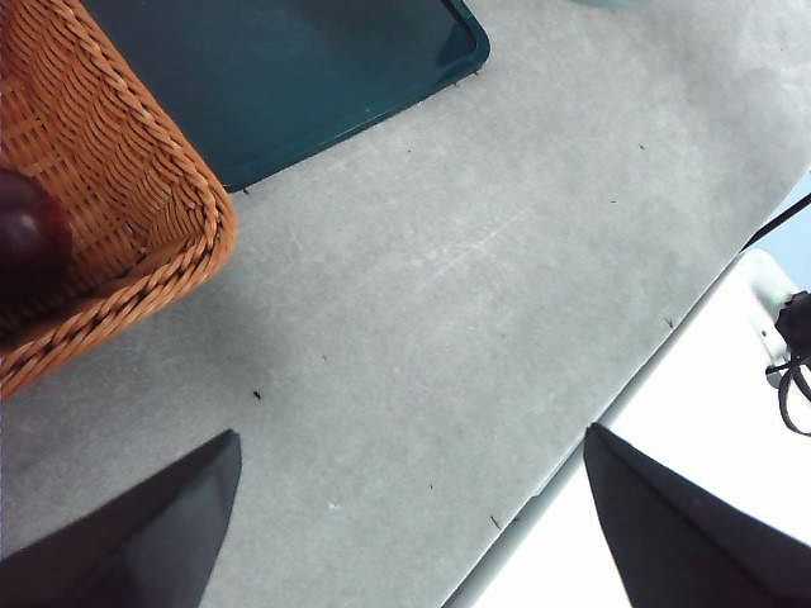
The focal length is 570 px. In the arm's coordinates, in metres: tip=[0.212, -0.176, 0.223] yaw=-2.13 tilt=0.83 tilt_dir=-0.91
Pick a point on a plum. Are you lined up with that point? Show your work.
Plum: at (28, 242)
Going straight down, the gripper lands at: (281, 510)
Offset right in the image: about -0.123 m
Offset up in the image: about 0.100 m
Image right, in the arm's axes = (cos(yaw), sin(yaw)) = (cos(-2.13), sin(-2.13)) = (-0.531, -0.848)
Image up, in the arm's axes = (-sin(yaw), cos(yaw)) = (0.848, -0.531)
Move = offset right * image right + offset up * image up = -0.123 * (-0.531, -0.848) + 0.100 * (0.848, -0.531) = (0.150, 0.051) m
Goal = tip + move = (0.212, -0.176) + (0.150, 0.051) = (0.362, -0.125) m
Length of the move = sqrt(0.150^2 + 0.051^2) = 0.158 m
Lined up (within 0.02 m)? 0.158 >= 0.02, so no
